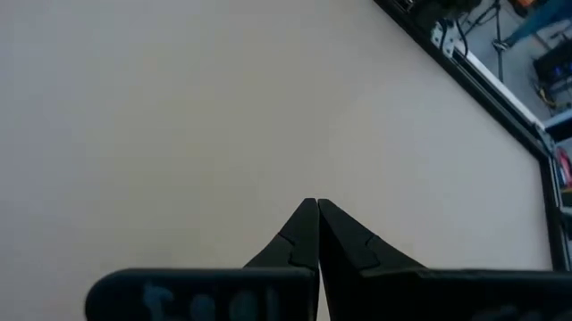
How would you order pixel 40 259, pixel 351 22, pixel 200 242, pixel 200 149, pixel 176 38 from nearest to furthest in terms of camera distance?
pixel 40 259, pixel 200 242, pixel 200 149, pixel 176 38, pixel 351 22

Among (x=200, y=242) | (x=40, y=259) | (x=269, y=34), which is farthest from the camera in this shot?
(x=269, y=34)

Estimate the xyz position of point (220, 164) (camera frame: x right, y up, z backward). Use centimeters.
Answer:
(-5.6, -0.2, -23.6)

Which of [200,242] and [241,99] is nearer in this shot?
[200,242]

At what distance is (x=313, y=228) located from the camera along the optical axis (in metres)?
0.08

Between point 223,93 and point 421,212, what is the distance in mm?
255

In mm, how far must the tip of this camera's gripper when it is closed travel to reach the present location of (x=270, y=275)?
76

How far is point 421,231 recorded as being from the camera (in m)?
0.32

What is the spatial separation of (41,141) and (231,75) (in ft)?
0.52

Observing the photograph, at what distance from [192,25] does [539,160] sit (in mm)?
662

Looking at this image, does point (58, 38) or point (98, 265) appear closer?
point (98, 265)

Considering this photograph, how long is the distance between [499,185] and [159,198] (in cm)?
48.7

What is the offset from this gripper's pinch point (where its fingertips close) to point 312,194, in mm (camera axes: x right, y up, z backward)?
(11, -12, -159)

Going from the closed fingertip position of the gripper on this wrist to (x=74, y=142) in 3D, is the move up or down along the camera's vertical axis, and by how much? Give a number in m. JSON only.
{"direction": "up", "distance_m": 0.032}

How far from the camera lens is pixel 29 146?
0.18m

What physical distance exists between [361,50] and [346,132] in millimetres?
161

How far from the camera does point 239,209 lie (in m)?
0.23

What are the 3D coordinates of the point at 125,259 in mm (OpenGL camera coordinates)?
(-102, -61, -179)

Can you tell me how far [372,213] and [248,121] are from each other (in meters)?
0.15

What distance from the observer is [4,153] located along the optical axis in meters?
0.17

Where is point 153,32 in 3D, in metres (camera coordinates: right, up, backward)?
(-0.121, 0.116, -0.257)

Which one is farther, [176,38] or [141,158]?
[176,38]

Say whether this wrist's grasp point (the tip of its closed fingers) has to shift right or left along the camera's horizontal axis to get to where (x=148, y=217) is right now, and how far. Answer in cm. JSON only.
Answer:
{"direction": "left", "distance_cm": 10.5}

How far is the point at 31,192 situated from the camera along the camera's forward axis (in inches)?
6.71

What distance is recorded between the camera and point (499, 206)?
0.42m

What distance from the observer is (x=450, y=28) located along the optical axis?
0.54 meters

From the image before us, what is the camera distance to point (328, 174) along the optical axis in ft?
0.94
